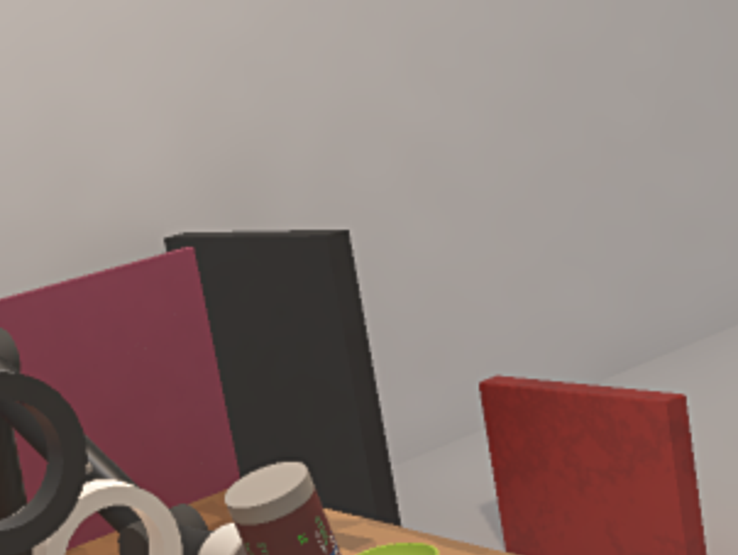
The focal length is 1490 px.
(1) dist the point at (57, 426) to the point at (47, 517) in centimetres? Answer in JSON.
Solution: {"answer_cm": 5}
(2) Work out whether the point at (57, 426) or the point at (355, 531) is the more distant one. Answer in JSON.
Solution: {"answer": "point at (355, 531)"}
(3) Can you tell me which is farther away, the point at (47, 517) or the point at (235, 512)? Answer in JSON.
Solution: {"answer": "point at (235, 512)"}
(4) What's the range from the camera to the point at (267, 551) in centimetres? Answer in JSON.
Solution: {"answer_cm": 111}
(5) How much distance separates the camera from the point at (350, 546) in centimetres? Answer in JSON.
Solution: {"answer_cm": 178}
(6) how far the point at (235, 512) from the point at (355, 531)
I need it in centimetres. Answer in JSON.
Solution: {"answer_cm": 74}
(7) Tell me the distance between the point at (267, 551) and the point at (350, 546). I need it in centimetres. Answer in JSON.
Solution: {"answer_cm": 69}
